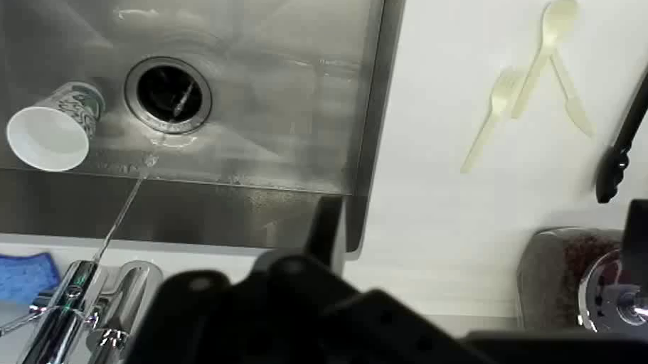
- If the picture were gradually cropped from its right side, which of the white patterned paper cup or the drain would survive longer?
- The white patterned paper cup.
- Suppose a gust pushed the white patterned paper cup rightward in the camera's view. Would that bring it nearer to the drain side to side?
- Yes.
